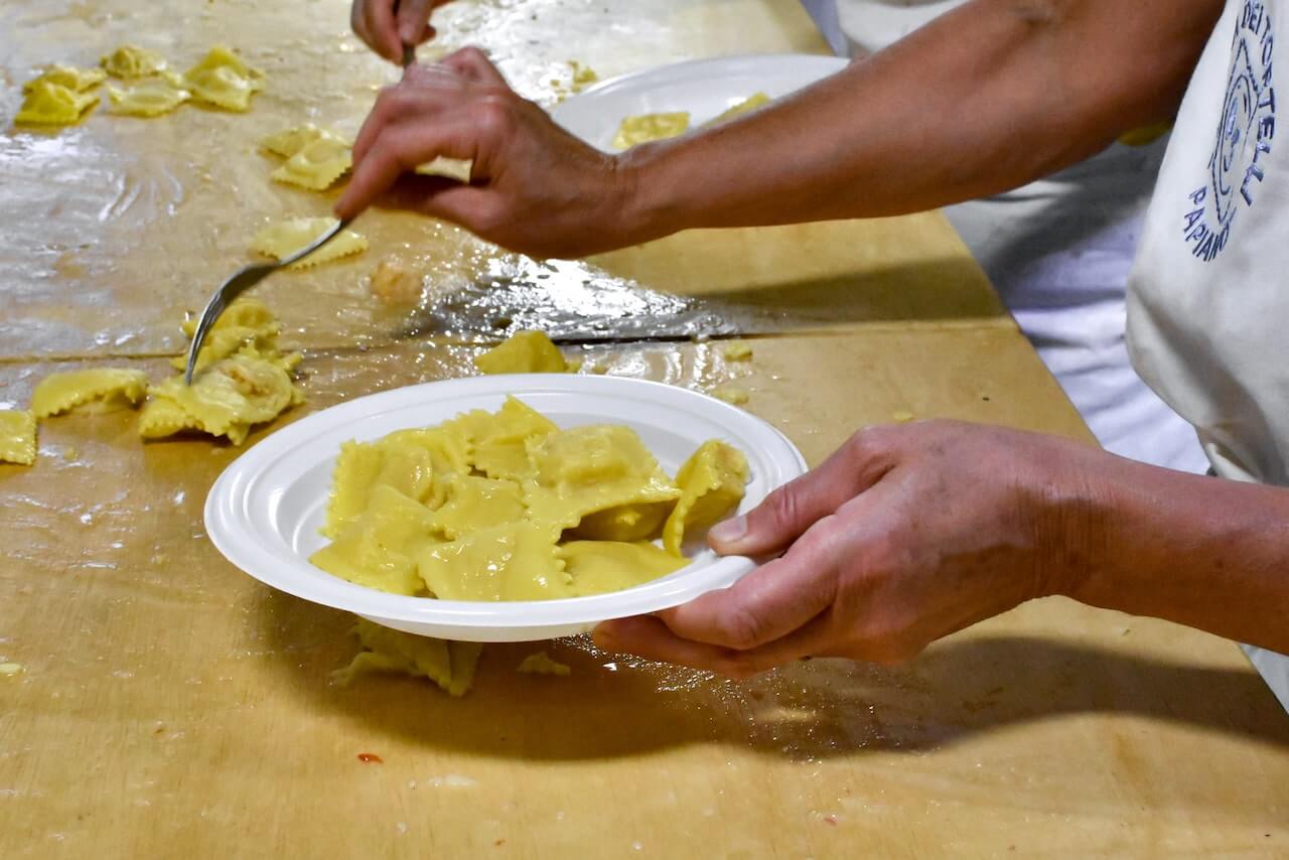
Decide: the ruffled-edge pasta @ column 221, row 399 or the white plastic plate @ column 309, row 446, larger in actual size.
That would be the white plastic plate.
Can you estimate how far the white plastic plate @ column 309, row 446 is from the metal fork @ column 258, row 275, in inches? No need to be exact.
About 6 in, straight-line.
